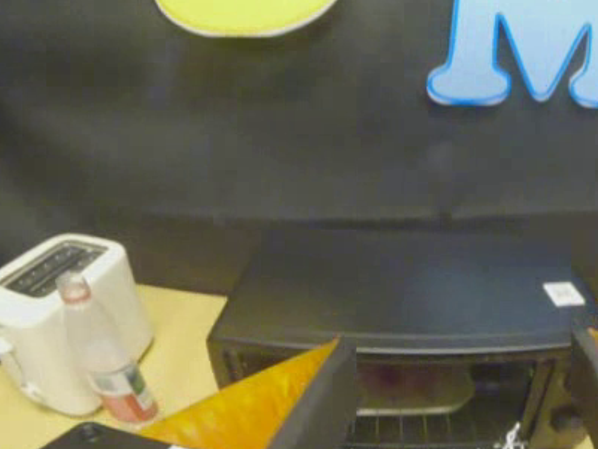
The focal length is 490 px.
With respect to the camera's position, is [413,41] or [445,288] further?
[413,41]

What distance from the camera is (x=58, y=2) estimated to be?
66.7 centimetres

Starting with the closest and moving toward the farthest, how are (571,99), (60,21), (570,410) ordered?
(570,410) → (571,99) → (60,21)

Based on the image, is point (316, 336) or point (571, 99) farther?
point (571, 99)

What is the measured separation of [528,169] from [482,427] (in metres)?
0.435

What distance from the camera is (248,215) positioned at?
0.766 meters

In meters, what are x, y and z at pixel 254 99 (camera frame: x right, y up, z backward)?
(-0.072, 0.202, -0.681)

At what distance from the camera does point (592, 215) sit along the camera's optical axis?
661 millimetres

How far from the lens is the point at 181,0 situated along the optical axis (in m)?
0.633

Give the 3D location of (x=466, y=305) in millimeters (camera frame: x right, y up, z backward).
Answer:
(148, -89, -420)

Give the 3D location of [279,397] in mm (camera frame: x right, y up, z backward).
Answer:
(-9, -54, -125)

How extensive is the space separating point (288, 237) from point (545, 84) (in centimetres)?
44.0

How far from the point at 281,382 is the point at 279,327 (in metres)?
0.284

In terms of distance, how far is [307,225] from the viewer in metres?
0.758

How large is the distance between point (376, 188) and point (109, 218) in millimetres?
477

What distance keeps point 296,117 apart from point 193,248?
314mm

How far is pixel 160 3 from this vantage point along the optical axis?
2.100 feet

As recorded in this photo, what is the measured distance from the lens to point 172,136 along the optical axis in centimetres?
72.8

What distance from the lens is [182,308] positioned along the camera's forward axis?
798 millimetres

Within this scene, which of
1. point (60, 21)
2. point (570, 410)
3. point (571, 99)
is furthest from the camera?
point (60, 21)

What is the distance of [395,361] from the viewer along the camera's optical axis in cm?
37.1

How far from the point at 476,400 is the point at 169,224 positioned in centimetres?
55.8

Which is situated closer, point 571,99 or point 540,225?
point 571,99
